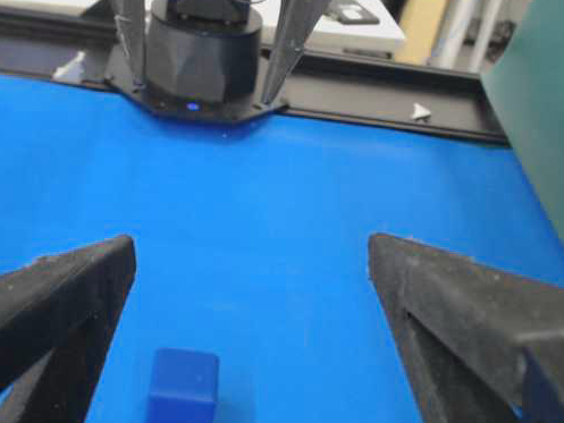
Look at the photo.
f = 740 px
est. distance the block at column 183, row 392 to the surface at column 120, row 263 (millimeters) ... 276
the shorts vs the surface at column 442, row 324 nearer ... No shorts visible
distant one of the surface at column 3, row 194, the surface at column 435, row 13 ... surface at column 435, row 13
